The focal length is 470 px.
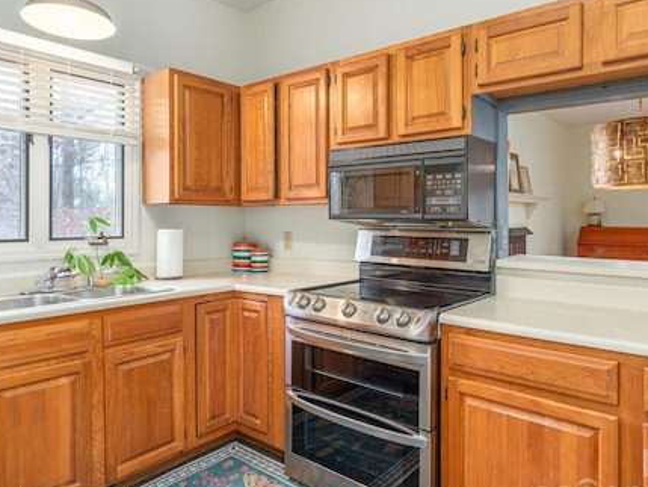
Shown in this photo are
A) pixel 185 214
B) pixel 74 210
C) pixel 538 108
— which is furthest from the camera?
pixel 185 214

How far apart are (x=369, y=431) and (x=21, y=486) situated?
4.56 ft

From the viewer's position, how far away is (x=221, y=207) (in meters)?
3.33

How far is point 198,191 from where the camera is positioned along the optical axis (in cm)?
279

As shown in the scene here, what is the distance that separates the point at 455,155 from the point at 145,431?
6.36 ft

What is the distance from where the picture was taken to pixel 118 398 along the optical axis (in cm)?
217

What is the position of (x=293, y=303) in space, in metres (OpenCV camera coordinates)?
(-0.15, 0.28, 2.28)

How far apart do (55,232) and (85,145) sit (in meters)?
0.52

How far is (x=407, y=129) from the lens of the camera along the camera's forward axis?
2.26 metres

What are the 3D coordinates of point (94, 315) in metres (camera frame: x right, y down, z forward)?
(-1.01, 0.31, 2.06)

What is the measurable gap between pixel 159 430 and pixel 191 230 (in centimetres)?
128

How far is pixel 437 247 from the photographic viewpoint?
2.41m

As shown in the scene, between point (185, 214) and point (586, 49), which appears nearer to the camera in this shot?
point (586, 49)

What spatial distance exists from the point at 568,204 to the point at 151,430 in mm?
2289

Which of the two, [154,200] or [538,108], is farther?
[154,200]

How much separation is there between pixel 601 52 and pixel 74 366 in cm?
246

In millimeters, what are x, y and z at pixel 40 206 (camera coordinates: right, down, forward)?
(-1503, -199, 2444)

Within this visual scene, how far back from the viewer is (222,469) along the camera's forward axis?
244 centimetres

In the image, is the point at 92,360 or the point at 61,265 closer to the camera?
the point at 92,360

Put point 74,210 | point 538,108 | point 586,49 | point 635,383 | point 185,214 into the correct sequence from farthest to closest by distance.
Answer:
point 185,214
point 74,210
point 538,108
point 586,49
point 635,383

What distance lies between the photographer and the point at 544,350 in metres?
1.62

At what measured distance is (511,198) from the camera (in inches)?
92.7

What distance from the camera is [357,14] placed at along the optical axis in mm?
2897
